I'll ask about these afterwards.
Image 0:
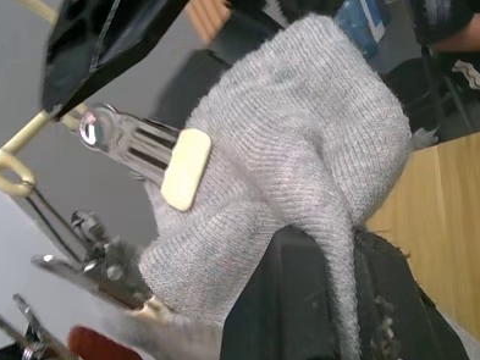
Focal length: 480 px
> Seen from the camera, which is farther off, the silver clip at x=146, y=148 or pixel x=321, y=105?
The silver clip at x=146, y=148.
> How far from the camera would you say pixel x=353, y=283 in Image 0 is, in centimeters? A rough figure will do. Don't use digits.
Eight centimetres.
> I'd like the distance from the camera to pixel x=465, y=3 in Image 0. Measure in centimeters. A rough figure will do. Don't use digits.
Ninety centimetres.
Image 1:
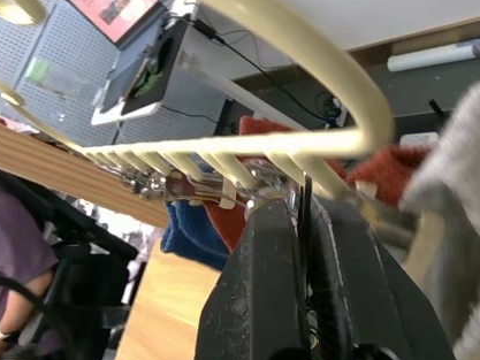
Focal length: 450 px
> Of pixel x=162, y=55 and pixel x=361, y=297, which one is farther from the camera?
Pixel x=162, y=55.
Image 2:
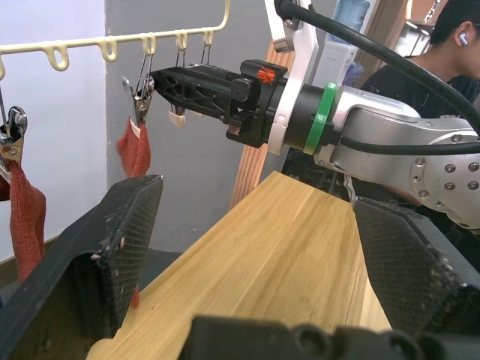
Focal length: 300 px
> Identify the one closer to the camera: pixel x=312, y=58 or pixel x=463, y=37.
Pixel x=312, y=58.
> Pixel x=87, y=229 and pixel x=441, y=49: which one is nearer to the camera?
Pixel x=87, y=229.
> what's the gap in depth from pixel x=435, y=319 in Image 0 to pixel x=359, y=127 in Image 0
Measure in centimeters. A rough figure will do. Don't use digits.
Three centimetres.
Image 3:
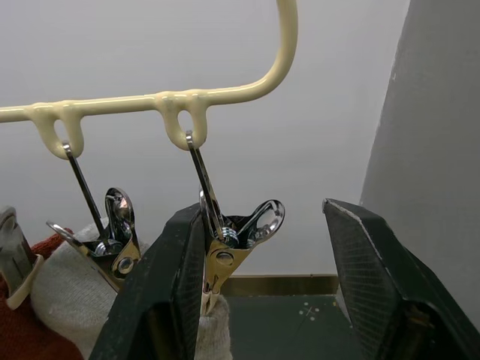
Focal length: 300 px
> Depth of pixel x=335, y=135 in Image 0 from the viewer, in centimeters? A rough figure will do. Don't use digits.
Ten centimetres.
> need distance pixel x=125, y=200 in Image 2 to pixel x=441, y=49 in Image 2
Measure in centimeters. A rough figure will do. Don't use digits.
One hundred six centimetres.
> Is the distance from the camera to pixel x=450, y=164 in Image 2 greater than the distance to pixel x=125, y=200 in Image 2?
Yes.
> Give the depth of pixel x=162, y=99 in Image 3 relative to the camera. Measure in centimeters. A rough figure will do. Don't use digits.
Ten centimetres.
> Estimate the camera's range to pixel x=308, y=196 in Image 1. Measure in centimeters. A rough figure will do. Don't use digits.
Nine centimetres.
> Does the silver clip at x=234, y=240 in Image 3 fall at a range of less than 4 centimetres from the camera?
No.
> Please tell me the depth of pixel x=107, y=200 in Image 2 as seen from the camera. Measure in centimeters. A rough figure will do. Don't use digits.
Eight centimetres.
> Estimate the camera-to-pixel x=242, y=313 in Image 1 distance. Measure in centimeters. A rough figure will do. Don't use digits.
Six centimetres.
